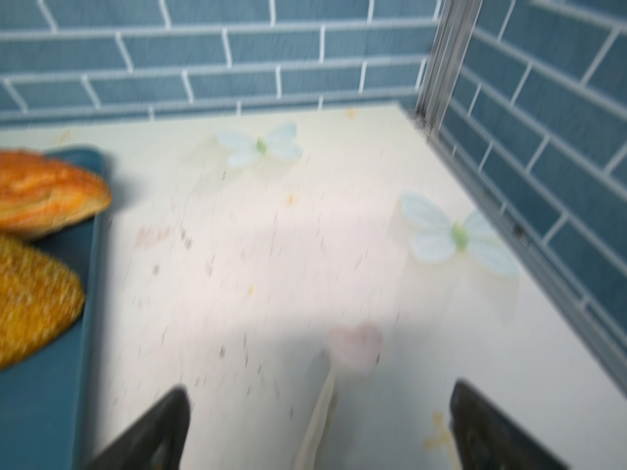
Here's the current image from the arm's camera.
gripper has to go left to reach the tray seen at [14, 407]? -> Yes.
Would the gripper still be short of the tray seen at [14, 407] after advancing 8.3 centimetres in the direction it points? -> No.
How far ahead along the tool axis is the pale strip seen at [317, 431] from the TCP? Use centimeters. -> 3 centimetres.
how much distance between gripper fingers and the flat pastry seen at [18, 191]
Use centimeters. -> 27 centimetres.
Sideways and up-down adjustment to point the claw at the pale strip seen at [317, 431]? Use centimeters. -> Right: 0 centimetres, down: 7 centimetres.
